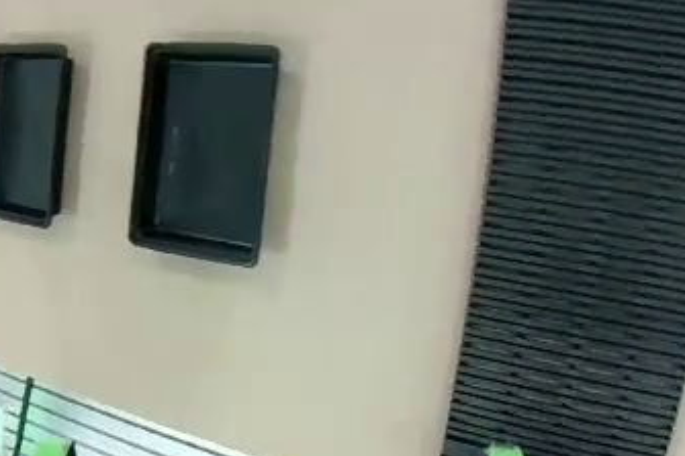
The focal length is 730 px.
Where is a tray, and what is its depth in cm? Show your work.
Location: (209, 152)
Edge pixels: (193, 257), (214, 43)
Span in pixels = √((214 - 193)² + (257 - 43)²) = 215 px
Real span ≈ 19.1 cm
Depth = focal length × real span / span in pixels = 730 × 19.1 / 215 = 64.9 cm
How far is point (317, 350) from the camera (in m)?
0.638
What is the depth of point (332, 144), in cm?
60.8
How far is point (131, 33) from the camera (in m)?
0.691
